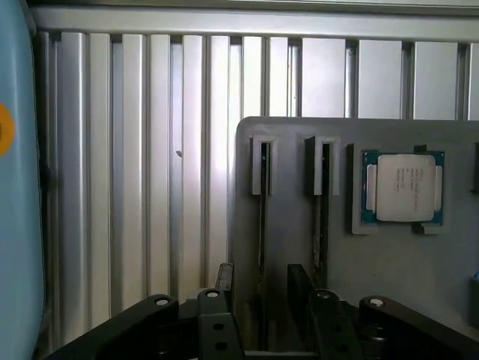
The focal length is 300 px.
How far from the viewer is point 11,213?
0.157 meters

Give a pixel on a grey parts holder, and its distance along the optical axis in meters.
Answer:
[404, 270], 0.199 meters

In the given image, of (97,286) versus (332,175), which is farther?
(97,286)

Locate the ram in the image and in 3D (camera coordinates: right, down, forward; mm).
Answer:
(264,217), at (16, 22, 191)

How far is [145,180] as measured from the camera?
0.201 metres

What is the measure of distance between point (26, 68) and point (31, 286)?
0.120 metres

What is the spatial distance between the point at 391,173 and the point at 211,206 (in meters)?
0.118

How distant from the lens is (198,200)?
0.663 feet

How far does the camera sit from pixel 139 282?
20.2 cm

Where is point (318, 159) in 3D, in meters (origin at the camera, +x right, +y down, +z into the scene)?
(0.047, -0.014, 0.172)

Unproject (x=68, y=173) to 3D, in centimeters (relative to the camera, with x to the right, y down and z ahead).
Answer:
(-11.6, -0.7, 19.8)

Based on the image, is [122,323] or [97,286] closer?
[122,323]

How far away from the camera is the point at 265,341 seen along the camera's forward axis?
0.179 m

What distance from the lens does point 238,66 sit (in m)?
0.202

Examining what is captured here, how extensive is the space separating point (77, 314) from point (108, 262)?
0.042 m

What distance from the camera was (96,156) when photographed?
0.199m

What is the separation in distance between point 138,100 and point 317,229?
0.146 meters

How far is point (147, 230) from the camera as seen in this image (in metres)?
0.203

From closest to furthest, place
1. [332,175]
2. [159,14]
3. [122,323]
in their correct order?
1. [122,323]
2. [332,175]
3. [159,14]
